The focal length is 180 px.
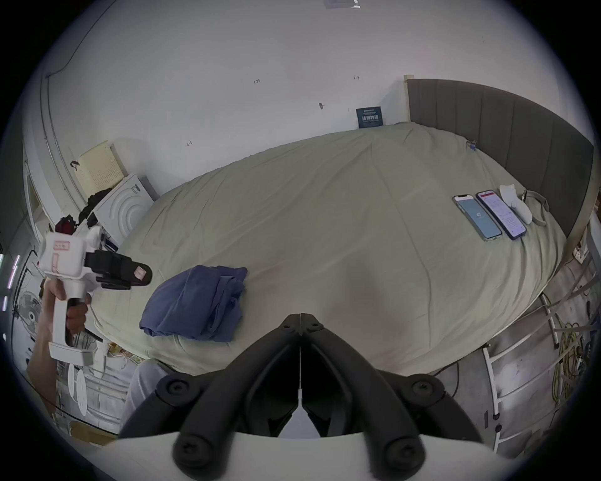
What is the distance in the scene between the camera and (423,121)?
0.69m

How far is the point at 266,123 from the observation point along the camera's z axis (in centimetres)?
100.0

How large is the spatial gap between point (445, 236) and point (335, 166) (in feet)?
1.34

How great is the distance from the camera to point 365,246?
0.31 metres

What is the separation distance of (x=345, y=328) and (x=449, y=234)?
26.8 cm

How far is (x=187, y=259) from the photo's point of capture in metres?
0.43

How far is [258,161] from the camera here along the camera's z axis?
87.3cm

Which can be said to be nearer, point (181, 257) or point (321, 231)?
point (321, 231)

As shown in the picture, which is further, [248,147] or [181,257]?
[248,147]

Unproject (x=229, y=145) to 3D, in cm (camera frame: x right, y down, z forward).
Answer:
(-50.5, -68.2, 108.7)

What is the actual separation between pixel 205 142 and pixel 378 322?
143.4 centimetres

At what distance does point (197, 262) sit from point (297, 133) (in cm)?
103.6

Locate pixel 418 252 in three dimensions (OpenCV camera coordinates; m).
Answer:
(0.210, 0.020, 0.270)

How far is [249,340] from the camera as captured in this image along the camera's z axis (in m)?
0.25

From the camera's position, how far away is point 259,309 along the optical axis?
11.22 inches

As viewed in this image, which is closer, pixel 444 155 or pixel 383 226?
pixel 383 226

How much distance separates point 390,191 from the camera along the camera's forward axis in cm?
39.7

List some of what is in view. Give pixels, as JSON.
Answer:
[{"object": "dark grey headboard", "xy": [507, 137]}, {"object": "shirt", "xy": [199, 303]}]
